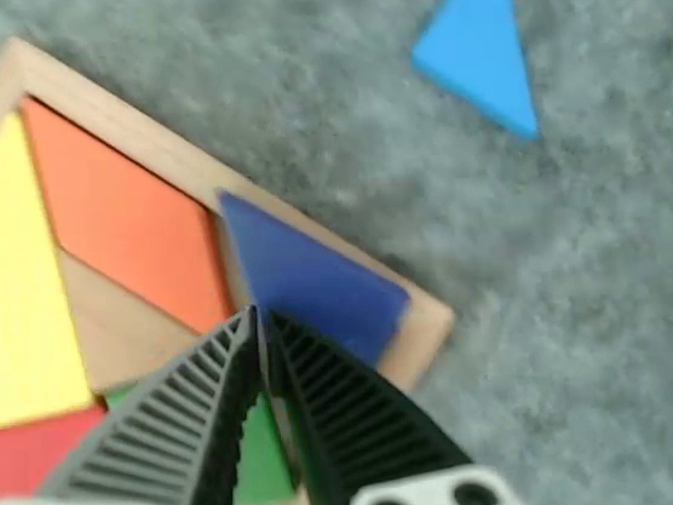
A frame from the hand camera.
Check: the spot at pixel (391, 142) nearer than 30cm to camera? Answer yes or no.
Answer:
yes
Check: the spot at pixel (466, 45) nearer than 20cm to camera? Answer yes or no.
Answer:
yes
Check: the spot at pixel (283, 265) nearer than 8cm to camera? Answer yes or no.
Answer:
no
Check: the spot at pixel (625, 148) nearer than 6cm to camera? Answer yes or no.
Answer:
no
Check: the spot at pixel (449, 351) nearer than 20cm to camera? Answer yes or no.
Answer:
yes
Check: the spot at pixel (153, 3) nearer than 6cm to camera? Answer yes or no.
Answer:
no
